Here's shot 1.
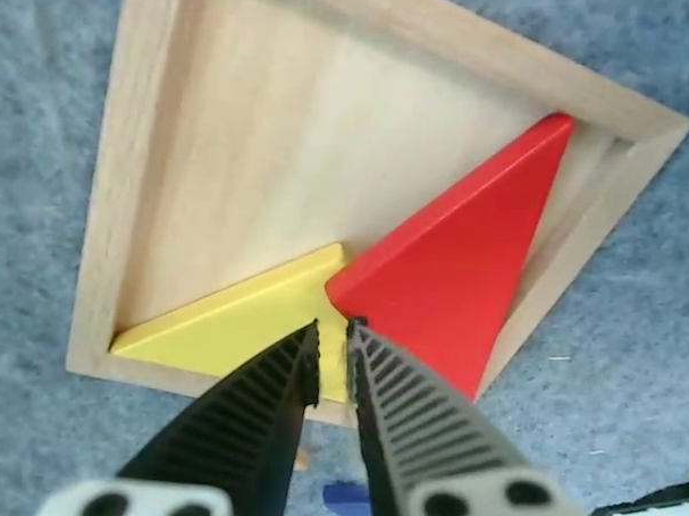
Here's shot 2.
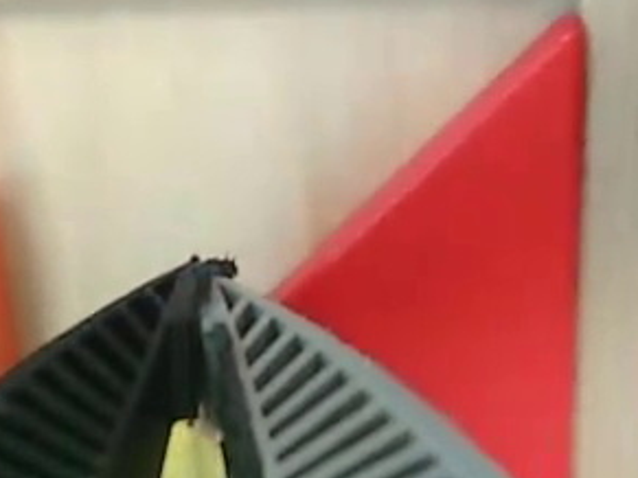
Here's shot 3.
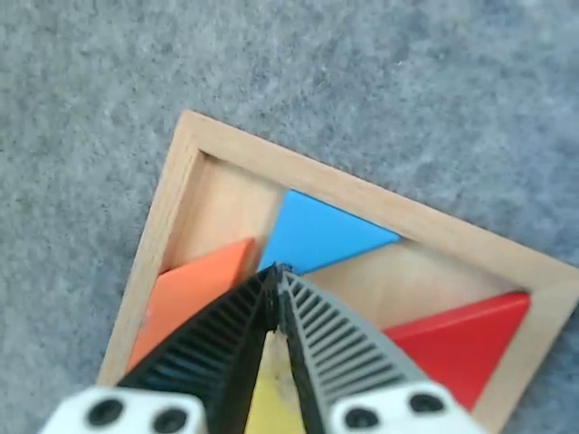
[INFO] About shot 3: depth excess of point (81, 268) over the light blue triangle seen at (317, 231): 1.1 inches.
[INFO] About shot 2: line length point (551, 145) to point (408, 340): 1.2 inches.
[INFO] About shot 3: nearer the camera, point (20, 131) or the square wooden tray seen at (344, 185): The square wooden tray seen at (344, 185).
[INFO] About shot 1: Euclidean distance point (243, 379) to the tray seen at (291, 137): 2.2 inches.
